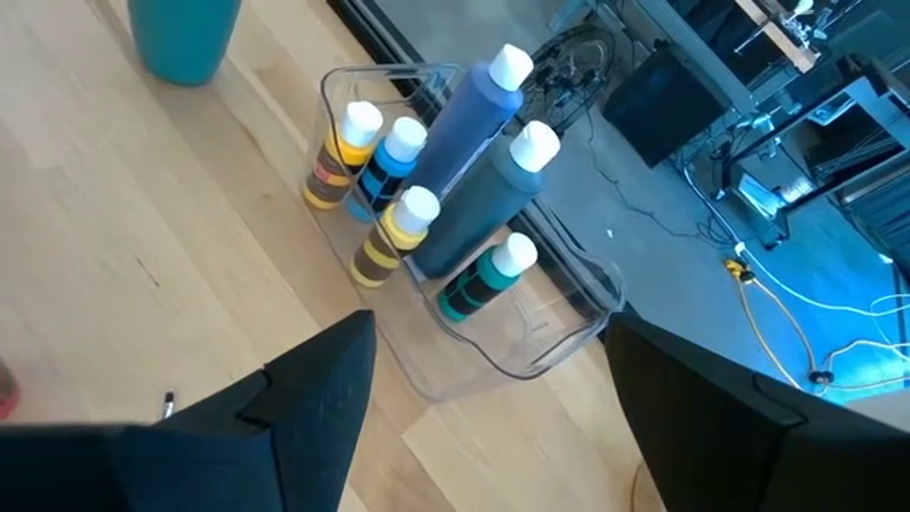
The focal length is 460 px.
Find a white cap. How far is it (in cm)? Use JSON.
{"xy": [514, 64], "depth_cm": 34.2}
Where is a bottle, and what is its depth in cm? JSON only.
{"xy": [501, 185], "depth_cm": 31.9}
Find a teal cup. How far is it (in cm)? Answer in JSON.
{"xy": [181, 27], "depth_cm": 33.5}
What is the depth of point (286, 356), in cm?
7.9
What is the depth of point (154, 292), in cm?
29.6
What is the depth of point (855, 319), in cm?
297.8
